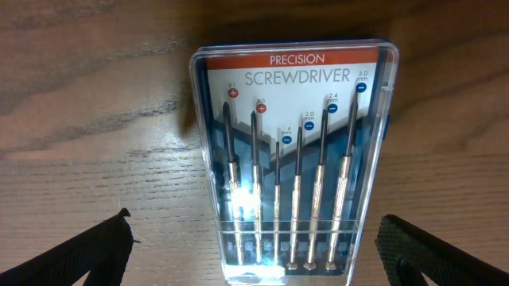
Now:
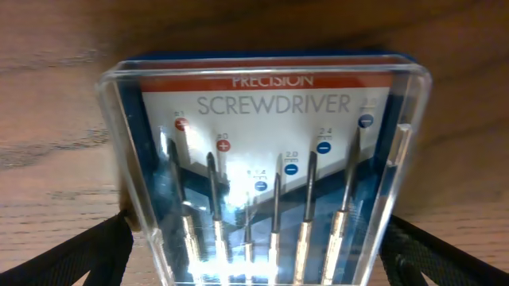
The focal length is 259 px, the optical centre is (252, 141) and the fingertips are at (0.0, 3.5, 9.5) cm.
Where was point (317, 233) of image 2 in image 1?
[328, 177]
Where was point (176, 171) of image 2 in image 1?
[228, 128]
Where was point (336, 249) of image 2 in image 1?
[343, 189]
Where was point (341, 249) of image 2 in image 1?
[347, 189]
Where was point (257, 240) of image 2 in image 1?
[283, 182]
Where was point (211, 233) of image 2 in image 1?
[250, 177]
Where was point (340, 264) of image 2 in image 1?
[346, 203]
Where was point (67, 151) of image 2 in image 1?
[146, 117]
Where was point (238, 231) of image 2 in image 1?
[271, 174]
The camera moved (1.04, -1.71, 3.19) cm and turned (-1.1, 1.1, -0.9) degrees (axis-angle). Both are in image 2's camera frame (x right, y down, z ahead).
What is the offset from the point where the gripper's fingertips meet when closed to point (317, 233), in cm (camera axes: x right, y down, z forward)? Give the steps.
In image 1: (328, 177)
Lens distortion: small
Corrected for the turn = (328, 177) rotated by (1.1, -1.1, 0.9) degrees = (322, 173)
Disparity in y = 173 - 233 = -60 px
Pixels from centre = 173 - 141 = 32 px
Depth = (focal length · move down - pixels from centre · move ahead) / disparity = (259 · (-1.71) - 32 · 3.19) / (-60) = (-442.89 - 102.08) / (-60) = -544.97 / (-60) = 9.1 cm
Right of the camera = (x - centre x) · depth / focal length = (317 - 252) · 9.1 / 259 = 2.3 cm
Down from the camera = (y - centre y) · depth / focal length = (233 - 141) · 9.1 / 259 = 3.2 cm
Offset = (right, down, depth) - fingertips = (2.3, 3.2, 9.1) - (0.0, 3.5, 9.5) = (2.3, -0.3, -0.4) cm
Would the fingertips close on that exact spot? maybe
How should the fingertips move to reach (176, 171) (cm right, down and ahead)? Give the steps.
In image 1: (228, 128)
Lens distortion: small
Corrected for the turn = (228, 128) rotated by (1.1, -1.1, 0.9) degrees = (223, 123)
Disparity in y = 123 - 171 = -48 px
Pixels from centre = 123 - 141 = -18 px
Depth = (focal length · move down - pixels from centre · move ahead) / disparity = (259 · (-1.71) - (-18) · 3.19) / (-48) = (-442.89 - (-57.42)) / (-48) = -385.47 / (-48) = 8.0 cm
Right of the camera = (x - centre x) · depth / focal length = (176 - 252) · 8.0 / 259 = -2.3 cm
Down from the camera = (y - centre y) · depth / focal length = (171 - 141) · 8.0 / 259 = 0.9 cm
Offset = (right, down, depth) - fingertips = (-2.3, 0.9, 8.0) - (0.0, 3.5, 9.5) = (-2.3, -2.6, -1.5) cm
Would the fingertips close on that exact spot? no
